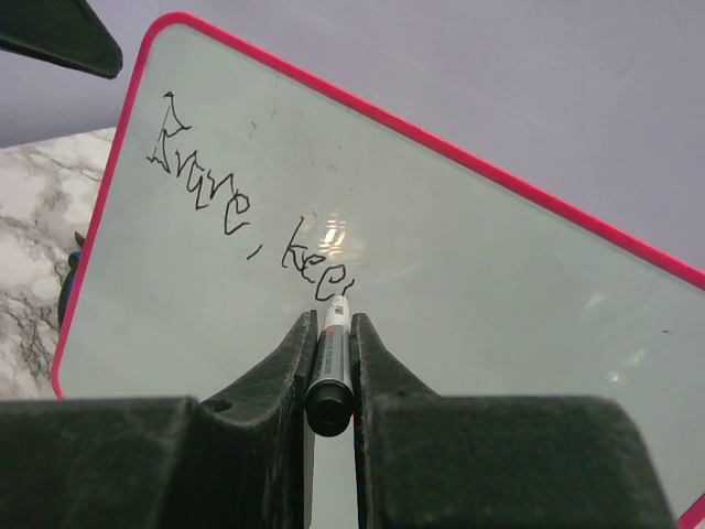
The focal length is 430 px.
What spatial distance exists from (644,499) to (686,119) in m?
0.558

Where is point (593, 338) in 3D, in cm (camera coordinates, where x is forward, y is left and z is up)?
(18.3, -10.1, -3.0)

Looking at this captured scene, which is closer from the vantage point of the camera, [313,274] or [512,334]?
[512,334]

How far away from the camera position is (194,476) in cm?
3.8

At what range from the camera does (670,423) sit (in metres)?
0.178

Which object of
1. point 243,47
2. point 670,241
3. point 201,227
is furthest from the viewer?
point 670,241

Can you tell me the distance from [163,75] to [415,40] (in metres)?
0.396

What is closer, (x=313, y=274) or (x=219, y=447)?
(x=219, y=447)

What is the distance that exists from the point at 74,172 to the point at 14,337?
0.275 meters

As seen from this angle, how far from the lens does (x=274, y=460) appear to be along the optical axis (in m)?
0.064

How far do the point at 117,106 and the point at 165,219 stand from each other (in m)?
0.579

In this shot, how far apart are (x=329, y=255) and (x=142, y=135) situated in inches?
5.17

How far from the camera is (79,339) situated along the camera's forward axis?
287 millimetres

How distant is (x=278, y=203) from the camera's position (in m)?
0.222

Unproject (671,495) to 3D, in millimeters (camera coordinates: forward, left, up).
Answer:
(183, -135, -97)

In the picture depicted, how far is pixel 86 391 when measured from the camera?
293mm

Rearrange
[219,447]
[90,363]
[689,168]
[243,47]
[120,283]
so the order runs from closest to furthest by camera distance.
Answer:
[219,447] → [243,47] → [120,283] → [90,363] → [689,168]

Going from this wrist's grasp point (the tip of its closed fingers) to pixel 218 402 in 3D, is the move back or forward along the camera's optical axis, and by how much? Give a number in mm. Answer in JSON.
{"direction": "back", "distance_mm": 74}

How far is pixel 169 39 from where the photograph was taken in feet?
0.749

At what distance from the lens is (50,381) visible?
13.28 inches

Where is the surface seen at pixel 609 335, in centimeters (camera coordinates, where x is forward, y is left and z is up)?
(18.1, -10.7, -2.9)

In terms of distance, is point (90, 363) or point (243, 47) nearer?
point (243, 47)

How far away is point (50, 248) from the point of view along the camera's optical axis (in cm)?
44.1

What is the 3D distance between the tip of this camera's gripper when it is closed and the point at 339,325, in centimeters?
0.4

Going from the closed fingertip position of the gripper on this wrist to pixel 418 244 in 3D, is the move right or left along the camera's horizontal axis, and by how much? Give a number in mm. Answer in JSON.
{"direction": "right", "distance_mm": 35}

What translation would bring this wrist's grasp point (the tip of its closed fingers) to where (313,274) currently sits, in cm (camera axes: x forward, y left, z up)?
(7.3, 1.6, 1.6)

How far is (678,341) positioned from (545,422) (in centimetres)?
18.2
